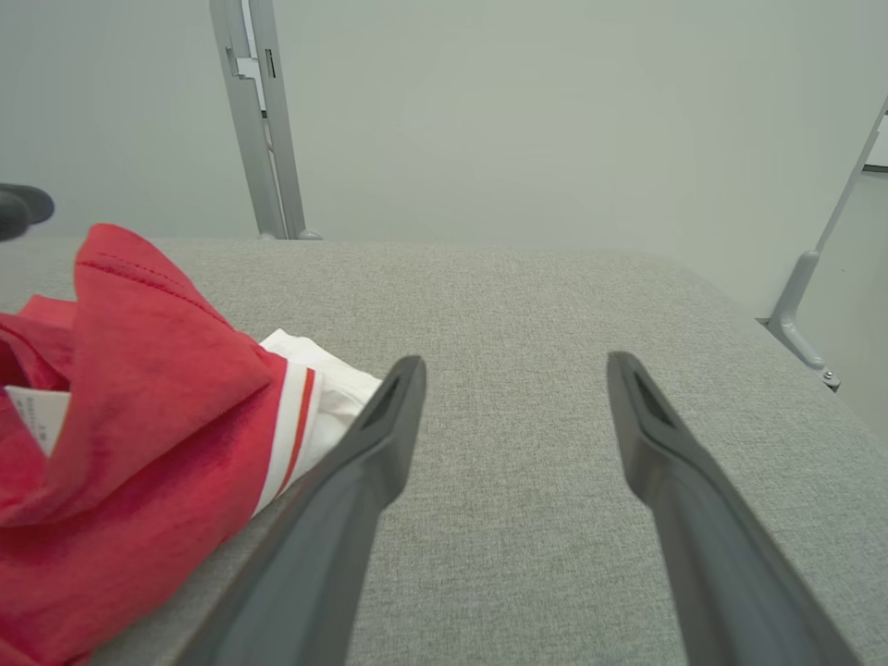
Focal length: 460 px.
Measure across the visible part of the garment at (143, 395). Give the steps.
Actual size ≈ 13.0 cm
Edge pixels: (143, 240), (143, 614)
Apparent size = 614 − 240 = 374 px
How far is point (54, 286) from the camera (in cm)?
32.1
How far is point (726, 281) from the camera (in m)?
0.927
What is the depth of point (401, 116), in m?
0.681
